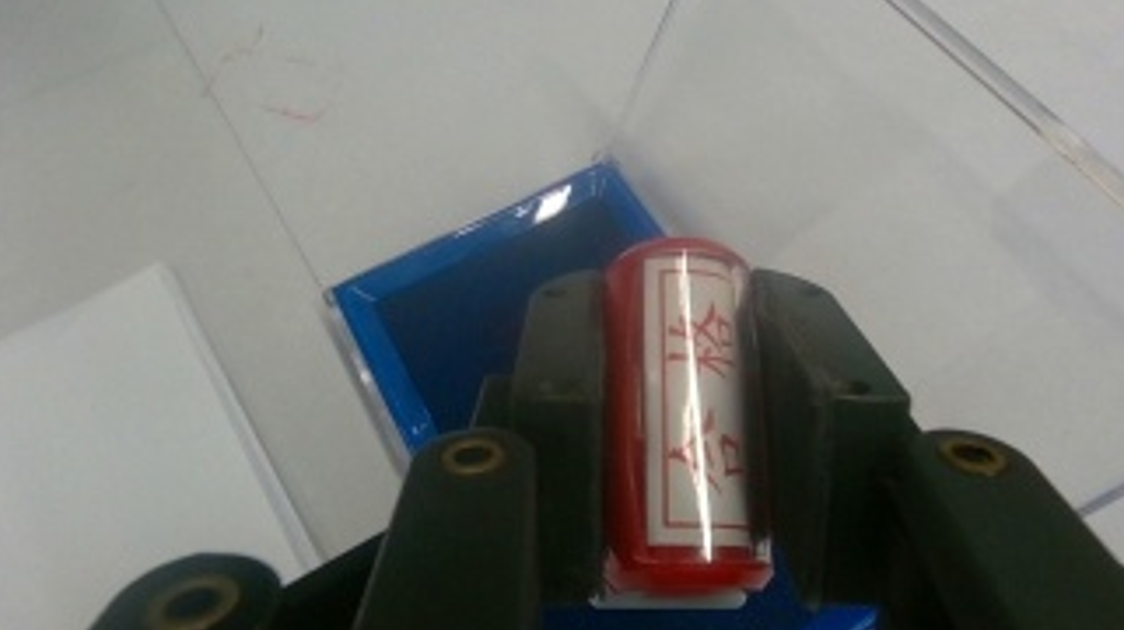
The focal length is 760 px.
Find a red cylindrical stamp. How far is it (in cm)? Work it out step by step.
Location: (684, 512)
Endpoints: (688, 239), (688, 593)
Size in pixels = 593 - 239 = 354 px
True size ≈ 4.1 cm
Depth = focal length × true size / size in pixels = 760 × 4.1 / 354 = 8.8 cm
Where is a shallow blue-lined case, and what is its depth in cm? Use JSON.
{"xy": [432, 309], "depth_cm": 19.2}
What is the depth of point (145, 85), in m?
0.250
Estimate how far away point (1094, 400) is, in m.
0.197
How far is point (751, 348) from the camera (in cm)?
9.2
